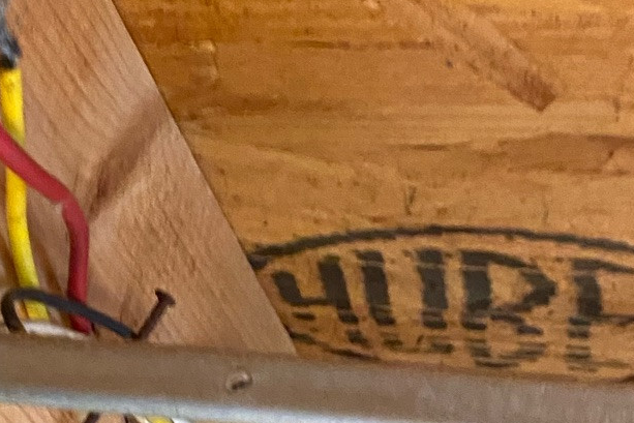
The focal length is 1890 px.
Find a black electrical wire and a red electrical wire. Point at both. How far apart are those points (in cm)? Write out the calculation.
Black electrical wire: at (61, 309), depth ≈ 51.0 cm
Red electrical wire: at (44, 191), depth ≈ 49.5 cm
Gap across the image ≈ 3.1 cm
Depth gap = 51.0 - 49.5 = 1.5 cm
Straight-line distance = sqrt(gap across the image^2 + depth gap^2) = sqrt(3.1^2 + 1.5^2) = 3.4 cm
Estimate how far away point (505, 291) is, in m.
0.672
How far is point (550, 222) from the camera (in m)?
0.629
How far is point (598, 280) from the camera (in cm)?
65.4
